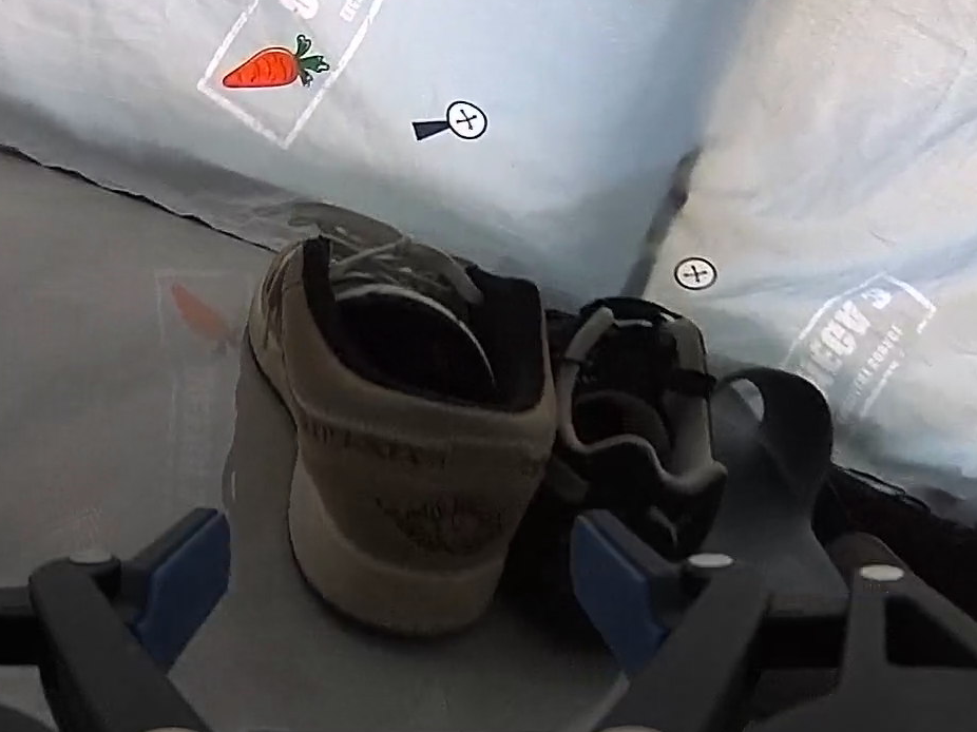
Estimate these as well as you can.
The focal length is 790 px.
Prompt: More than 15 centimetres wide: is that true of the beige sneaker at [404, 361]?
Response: no

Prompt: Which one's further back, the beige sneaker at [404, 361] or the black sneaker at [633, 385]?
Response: the black sneaker

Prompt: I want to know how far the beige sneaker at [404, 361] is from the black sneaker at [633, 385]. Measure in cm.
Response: approximately 10.3 centimetres

